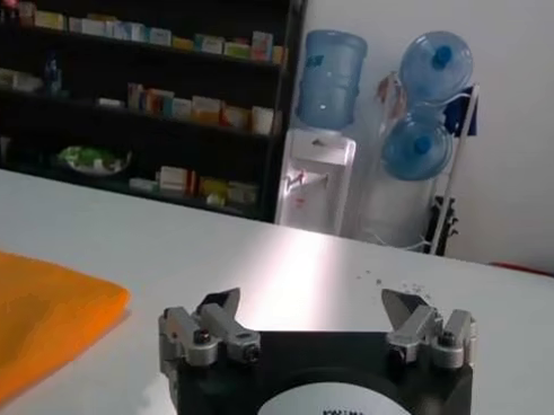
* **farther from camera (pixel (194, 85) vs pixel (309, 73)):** pixel (194, 85)
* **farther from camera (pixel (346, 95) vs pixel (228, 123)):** pixel (228, 123)
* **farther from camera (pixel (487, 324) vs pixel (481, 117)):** pixel (481, 117)
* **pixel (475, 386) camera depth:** 0.3 metres
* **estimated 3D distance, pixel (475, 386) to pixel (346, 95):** 1.4 metres
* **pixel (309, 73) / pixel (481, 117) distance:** 0.9 metres
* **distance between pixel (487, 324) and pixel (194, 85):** 1.8 metres
